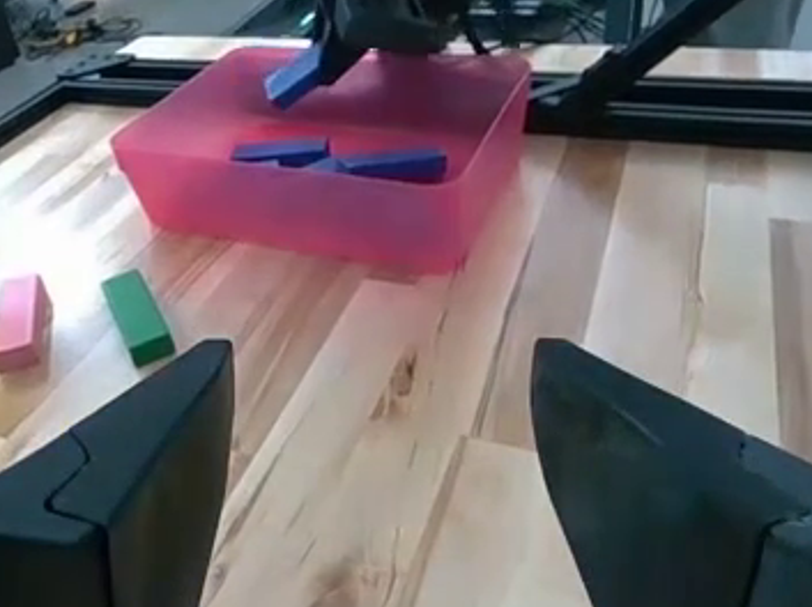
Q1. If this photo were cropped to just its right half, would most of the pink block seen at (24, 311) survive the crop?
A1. no

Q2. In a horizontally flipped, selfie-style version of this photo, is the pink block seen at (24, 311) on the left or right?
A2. right

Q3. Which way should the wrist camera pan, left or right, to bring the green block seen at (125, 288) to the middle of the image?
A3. left

